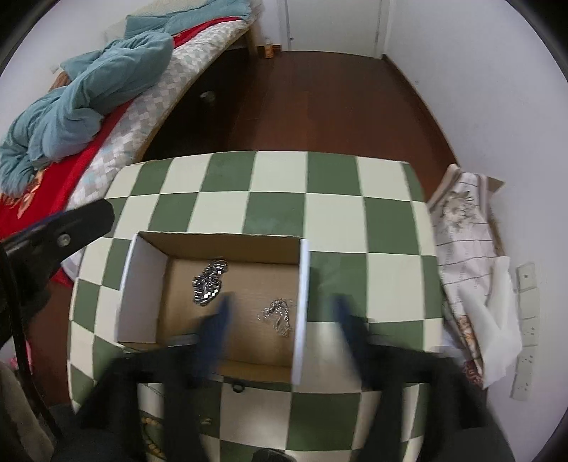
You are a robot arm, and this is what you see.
**How far back from the lens is the open cardboard box at [227, 240]? Tell me briefly.**
Maybe 19.9 cm.

**Given 14 cm, is the point at [151, 297] nearer the camera than that?**
no

**Am I right that the green-and-white checkered table at [277, 198] is closer to the camera than the point at [391, 312], or not?**
no

**Next, the distance between the green-and-white checkered table at [277, 198] and the patterned cloth at [461, 227]. Tell me briefly.**
Estimated: 56.4 cm.

